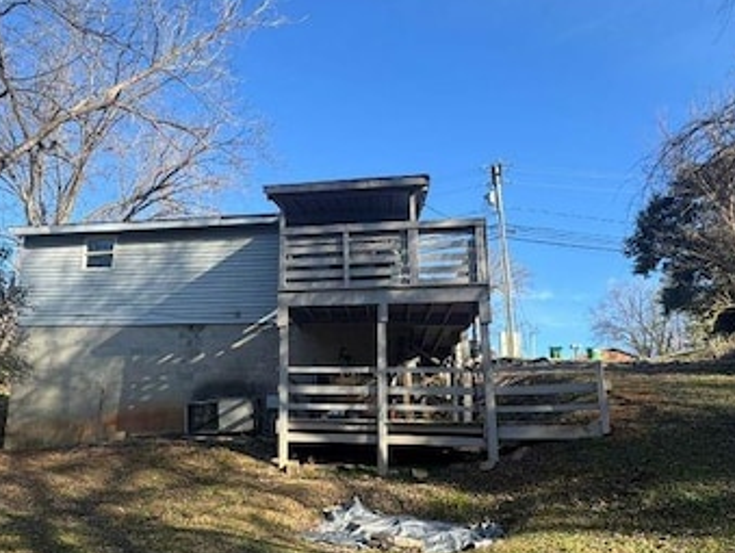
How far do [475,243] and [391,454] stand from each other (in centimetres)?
353

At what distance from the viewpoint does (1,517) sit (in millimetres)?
7366

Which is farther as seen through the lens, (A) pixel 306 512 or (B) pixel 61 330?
(B) pixel 61 330

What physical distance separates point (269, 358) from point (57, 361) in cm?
456

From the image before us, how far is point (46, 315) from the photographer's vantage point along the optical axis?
49.7ft

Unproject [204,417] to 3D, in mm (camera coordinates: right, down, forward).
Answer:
(-3168, 2735, 14041)

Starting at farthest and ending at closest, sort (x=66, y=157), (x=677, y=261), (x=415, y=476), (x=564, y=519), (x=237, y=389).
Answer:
(x=677, y=261) > (x=66, y=157) > (x=237, y=389) > (x=415, y=476) > (x=564, y=519)

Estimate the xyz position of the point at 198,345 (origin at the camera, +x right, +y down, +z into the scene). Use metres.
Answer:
(-3.44, 1.41, 14.71)

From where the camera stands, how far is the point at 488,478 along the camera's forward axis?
33.0 ft

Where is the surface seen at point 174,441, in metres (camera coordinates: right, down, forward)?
(-3.46, 2.95, 12.87)

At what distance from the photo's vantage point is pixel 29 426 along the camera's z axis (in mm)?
14539

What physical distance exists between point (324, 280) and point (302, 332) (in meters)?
2.98

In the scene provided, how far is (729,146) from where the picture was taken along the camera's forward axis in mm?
8596

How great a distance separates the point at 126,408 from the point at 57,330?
7.57 ft

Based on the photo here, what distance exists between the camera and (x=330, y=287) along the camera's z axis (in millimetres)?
11674

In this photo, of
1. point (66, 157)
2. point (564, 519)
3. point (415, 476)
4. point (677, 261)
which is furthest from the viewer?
point (677, 261)

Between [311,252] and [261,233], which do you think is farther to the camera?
[261,233]

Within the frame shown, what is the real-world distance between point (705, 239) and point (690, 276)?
9.25 m

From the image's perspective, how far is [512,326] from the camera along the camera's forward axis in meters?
33.1

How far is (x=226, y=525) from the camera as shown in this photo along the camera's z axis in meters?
7.66

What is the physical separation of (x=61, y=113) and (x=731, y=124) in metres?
13.2

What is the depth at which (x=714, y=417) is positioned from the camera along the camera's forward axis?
11.2 metres

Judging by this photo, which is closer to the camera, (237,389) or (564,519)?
(564,519)
